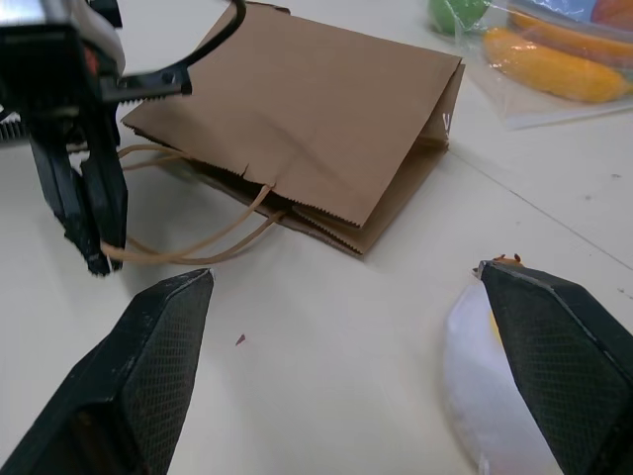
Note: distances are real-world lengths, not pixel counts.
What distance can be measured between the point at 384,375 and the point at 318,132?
6.05 inches

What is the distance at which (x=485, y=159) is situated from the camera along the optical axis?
0.318 m

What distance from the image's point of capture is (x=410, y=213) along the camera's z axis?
0.886ft

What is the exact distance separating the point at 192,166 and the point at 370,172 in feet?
0.433

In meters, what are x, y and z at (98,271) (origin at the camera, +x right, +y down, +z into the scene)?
(-0.096, 0.015, 0.175)

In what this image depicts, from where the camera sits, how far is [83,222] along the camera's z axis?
0.571ft

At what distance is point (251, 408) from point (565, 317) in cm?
14.3

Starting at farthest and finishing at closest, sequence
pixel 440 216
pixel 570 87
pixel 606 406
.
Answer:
1. pixel 570 87
2. pixel 440 216
3. pixel 606 406

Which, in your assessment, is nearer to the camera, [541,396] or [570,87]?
[541,396]

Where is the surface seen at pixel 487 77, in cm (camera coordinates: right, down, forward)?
(18.4, -16.8, 40.5)

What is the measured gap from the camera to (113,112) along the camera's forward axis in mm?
192

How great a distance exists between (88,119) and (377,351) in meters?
0.179

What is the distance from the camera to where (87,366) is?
6.1cm

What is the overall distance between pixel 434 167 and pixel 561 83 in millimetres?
201

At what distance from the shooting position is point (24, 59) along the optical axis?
0.464 feet

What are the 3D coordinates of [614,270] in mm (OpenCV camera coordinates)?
(195, 21, 248)

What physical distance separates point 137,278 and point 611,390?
0.709ft

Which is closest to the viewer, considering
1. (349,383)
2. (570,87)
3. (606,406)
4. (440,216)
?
(606,406)

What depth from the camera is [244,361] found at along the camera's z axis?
0.628 feet

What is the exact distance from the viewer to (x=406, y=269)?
9.38 inches

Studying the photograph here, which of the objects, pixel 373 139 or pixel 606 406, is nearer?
pixel 606 406

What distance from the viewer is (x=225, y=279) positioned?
0.223m
